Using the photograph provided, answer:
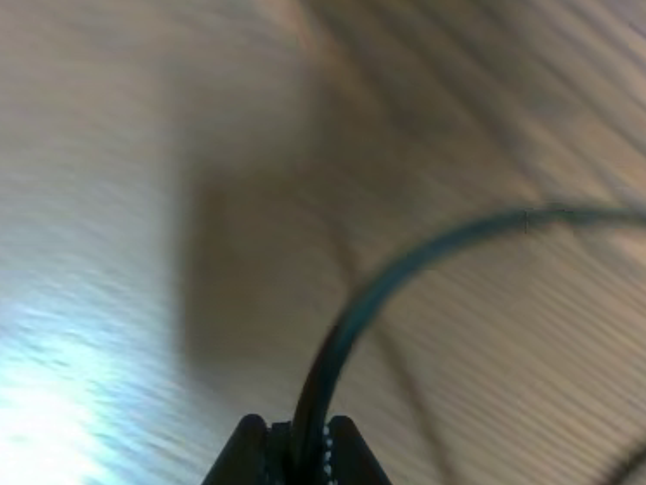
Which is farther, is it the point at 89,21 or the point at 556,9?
the point at 556,9

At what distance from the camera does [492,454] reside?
0.586 ft

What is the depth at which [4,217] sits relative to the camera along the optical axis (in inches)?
5.75

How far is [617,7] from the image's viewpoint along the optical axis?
18.3cm

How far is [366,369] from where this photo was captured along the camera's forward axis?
0.169 meters

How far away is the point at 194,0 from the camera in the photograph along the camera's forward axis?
155mm

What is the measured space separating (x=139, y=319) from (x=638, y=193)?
6.35 inches

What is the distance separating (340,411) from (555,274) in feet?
0.264

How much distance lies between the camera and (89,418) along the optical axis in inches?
5.99

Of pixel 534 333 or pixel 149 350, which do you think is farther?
pixel 534 333

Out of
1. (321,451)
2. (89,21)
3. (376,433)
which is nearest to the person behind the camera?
(321,451)

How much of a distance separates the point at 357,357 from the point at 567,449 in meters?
0.078

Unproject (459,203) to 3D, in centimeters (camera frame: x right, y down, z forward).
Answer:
(4.1, -1.2, 17.3)

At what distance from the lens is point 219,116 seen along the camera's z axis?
157 millimetres

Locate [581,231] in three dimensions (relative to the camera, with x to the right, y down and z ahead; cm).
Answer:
(8.2, -0.4, 18.3)

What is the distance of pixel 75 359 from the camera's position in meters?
0.151

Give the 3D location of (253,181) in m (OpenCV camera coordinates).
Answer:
(-0.020, -0.017, 0.160)

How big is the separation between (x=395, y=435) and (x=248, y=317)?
58 mm

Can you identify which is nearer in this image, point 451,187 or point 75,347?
point 75,347

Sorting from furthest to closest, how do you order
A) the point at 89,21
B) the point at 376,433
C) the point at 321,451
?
the point at 376,433 → the point at 89,21 → the point at 321,451

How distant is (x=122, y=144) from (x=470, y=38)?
0.107 metres

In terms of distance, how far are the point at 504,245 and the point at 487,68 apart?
2.14 inches

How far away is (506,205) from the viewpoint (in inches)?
6.96
